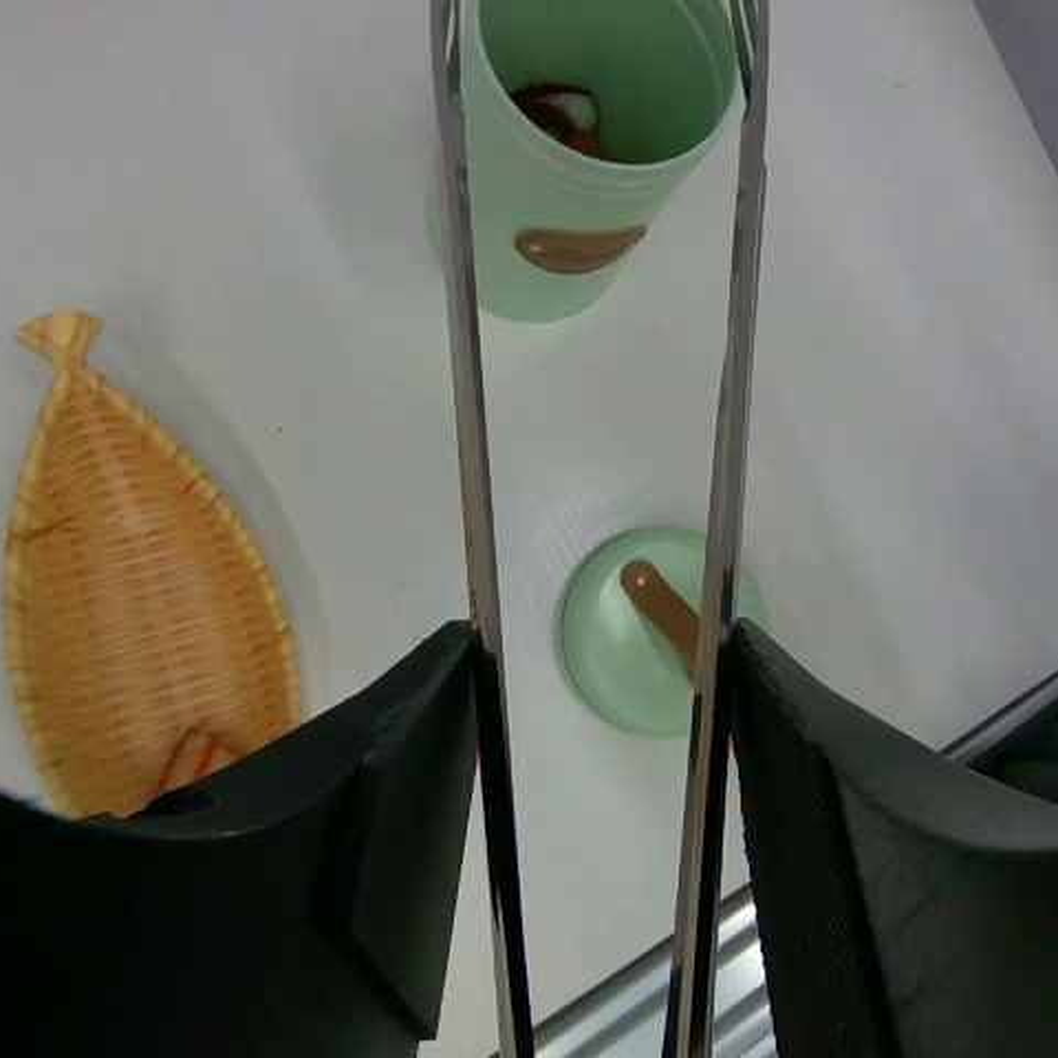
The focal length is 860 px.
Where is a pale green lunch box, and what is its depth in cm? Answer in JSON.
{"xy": [596, 221], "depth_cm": 34.6}
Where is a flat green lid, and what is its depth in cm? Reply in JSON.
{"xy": [649, 629], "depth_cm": 42.2}
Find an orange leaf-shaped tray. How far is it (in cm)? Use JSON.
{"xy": [128, 596], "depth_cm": 37.8}
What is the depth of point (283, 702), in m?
0.372
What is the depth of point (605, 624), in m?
0.420
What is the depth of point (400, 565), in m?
0.419
